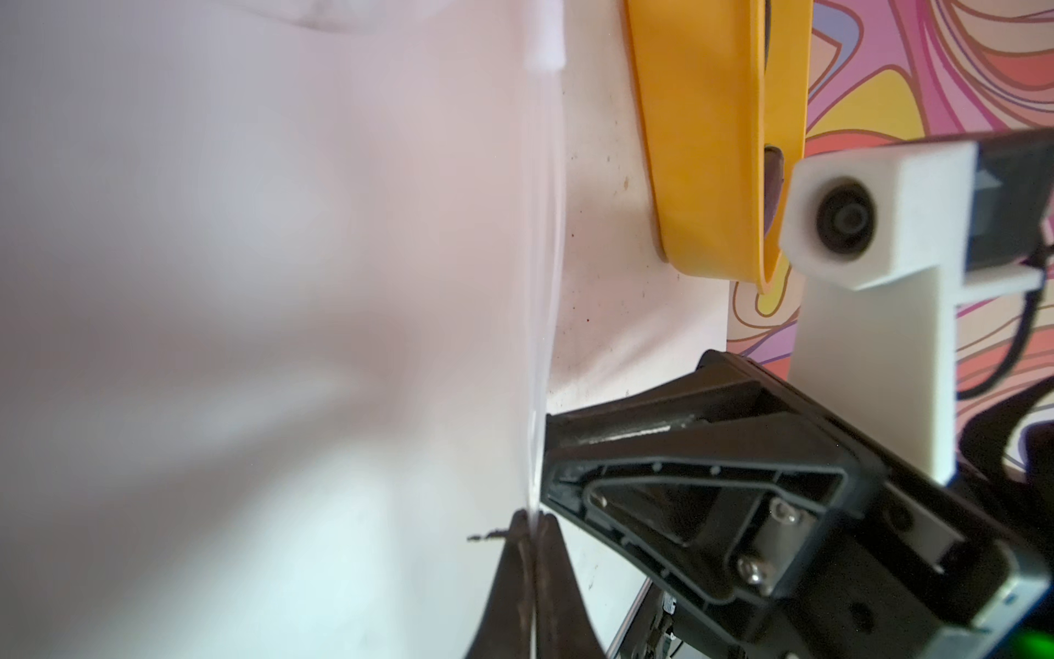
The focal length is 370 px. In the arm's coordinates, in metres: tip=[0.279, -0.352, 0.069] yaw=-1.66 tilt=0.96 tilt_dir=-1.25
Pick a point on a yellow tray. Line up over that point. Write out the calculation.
Yellow tray: pixel (722, 104)
Going straight down, the gripper lands at: (415, 470)
Offset right in the image ≈ 0.165 m
Offset up in the image ≈ 0.145 m
Image right, in the arm's axes = (cos(yaw), sin(yaw)) = (cos(-1.66), sin(-1.66)) = (-0.089, -0.996)
Image up, in the arm's axes = (-sin(yaw), cos(yaw)) = (0.996, -0.089)
Move = offset right × image right + offset up × image up = 0.165 × (-0.089, -0.996) + 0.145 × (0.996, -0.089) = (0.130, -0.177) m
New position = tip + move = (0.279, -0.352) + (0.130, -0.177) = (0.409, -0.529) m
Distance to move = √(0.130² + (-0.177)²) = 0.220 m
Already lined up (within 0.02 m)? 0.220 ≥ 0.02, so no
